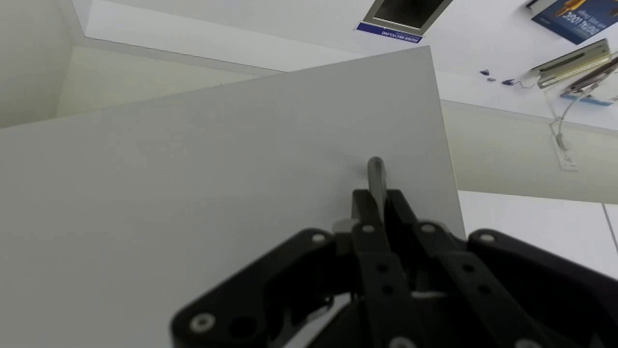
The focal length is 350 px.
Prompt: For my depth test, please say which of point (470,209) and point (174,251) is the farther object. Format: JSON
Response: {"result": "point (470,209)"}

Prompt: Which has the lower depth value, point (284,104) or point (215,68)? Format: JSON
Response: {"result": "point (284,104)"}

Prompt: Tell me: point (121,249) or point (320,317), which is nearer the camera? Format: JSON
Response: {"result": "point (320,317)"}

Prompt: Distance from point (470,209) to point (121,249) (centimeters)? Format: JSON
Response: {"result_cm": 43.4}

